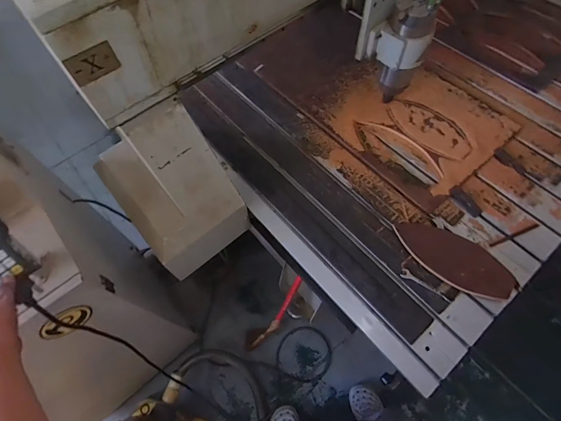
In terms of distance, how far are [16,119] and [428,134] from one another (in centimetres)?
250.1

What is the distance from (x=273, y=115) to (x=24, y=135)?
6.203 feet

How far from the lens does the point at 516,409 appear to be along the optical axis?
128.8 cm

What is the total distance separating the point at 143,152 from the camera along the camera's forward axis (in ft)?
2.43

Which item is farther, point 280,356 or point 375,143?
point 280,356

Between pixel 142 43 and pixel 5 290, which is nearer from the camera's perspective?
pixel 5 290

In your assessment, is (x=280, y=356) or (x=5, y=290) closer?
(x=5, y=290)

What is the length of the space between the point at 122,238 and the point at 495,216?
4.394 feet

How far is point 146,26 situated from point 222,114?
0.51m

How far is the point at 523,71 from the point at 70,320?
148.4cm

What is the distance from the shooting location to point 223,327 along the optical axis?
1.43 meters

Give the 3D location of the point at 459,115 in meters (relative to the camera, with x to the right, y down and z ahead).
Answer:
(0.544, -0.288, 1.000)

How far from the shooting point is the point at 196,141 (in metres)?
0.77

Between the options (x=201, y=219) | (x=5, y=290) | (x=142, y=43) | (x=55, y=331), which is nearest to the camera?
(x=5, y=290)

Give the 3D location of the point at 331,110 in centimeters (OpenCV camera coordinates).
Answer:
(16.3, -31.9, 105.1)

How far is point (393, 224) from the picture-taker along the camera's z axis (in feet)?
2.84

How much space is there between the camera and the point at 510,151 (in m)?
0.96

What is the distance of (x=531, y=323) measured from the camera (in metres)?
1.50

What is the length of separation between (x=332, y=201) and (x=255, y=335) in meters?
0.82

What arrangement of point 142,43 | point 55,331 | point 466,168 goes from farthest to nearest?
point 466,168
point 55,331
point 142,43

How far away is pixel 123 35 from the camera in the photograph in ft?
1.85

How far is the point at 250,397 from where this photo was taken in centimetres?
134.7

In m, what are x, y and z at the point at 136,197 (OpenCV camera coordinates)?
(-0.380, -0.035, 0.864)
